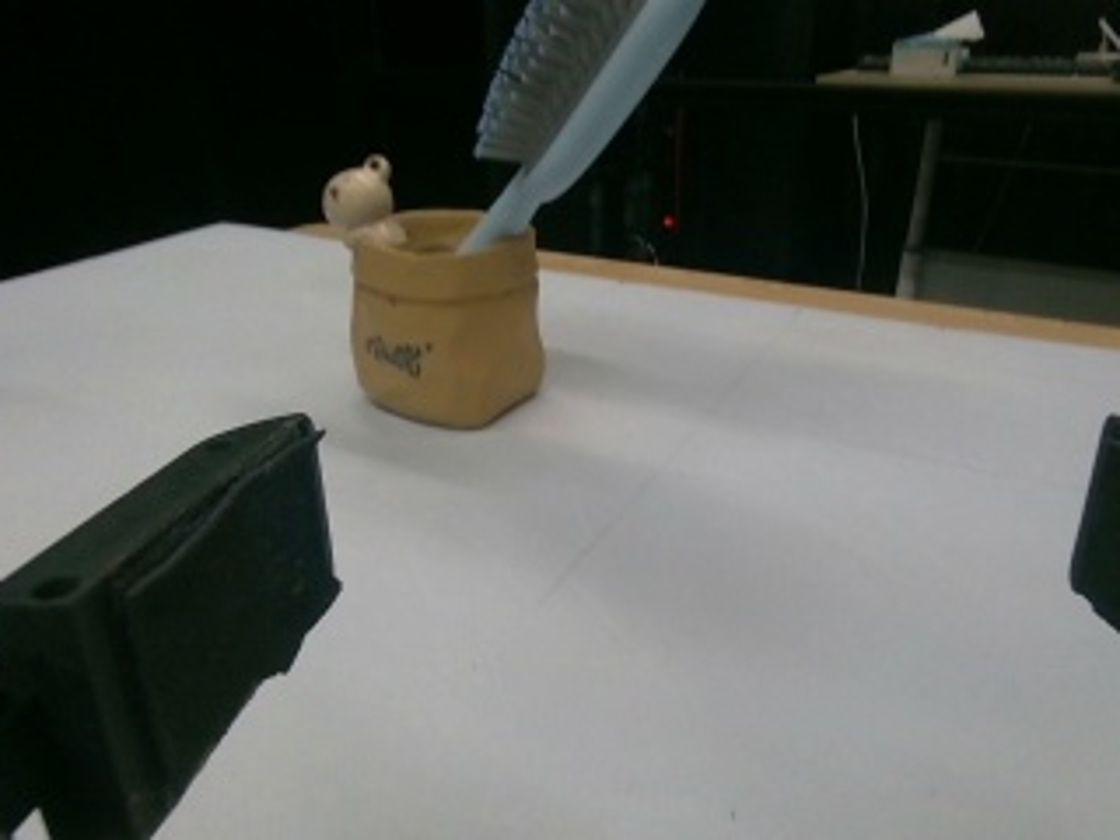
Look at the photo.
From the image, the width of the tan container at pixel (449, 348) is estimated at 76 millimetres.
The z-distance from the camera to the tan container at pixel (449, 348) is 307 millimetres.
